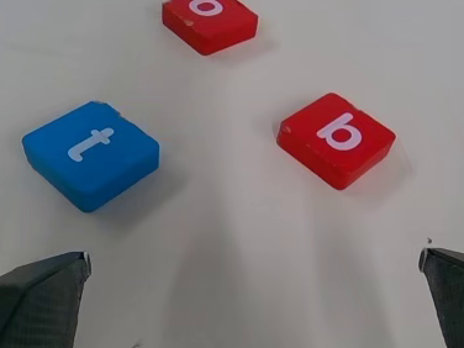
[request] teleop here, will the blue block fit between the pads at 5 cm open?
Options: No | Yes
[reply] Yes
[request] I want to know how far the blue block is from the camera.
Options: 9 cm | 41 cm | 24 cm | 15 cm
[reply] 15 cm
